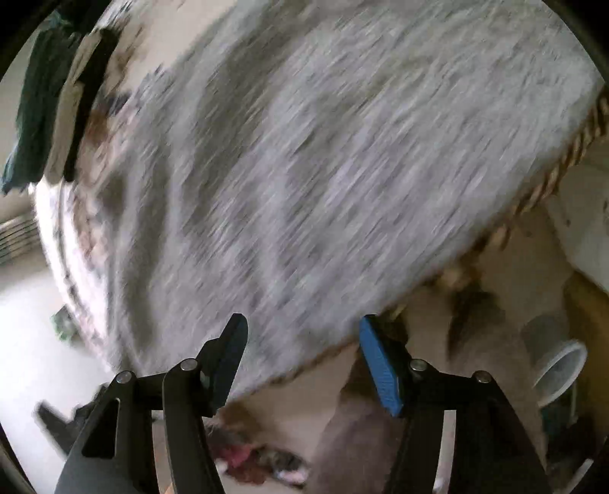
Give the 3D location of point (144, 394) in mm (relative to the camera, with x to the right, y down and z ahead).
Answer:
(-54, 47, 55)

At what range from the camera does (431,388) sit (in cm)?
5.7

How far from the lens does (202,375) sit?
67mm

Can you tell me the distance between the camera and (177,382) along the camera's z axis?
0.189ft

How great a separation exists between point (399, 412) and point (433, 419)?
0.048 feet

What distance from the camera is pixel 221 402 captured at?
0.226 feet

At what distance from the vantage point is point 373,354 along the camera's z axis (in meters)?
0.088

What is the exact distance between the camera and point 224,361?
0.266ft

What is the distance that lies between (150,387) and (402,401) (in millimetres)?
83

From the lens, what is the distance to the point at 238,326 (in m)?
0.106

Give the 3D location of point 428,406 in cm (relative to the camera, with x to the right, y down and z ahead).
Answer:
(3.5, 4.3, 4.9)

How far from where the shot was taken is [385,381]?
7.3 cm

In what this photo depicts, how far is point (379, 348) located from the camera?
83mm

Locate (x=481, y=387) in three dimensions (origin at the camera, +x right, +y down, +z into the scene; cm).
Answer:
(5.8, 4.4, 5.2)
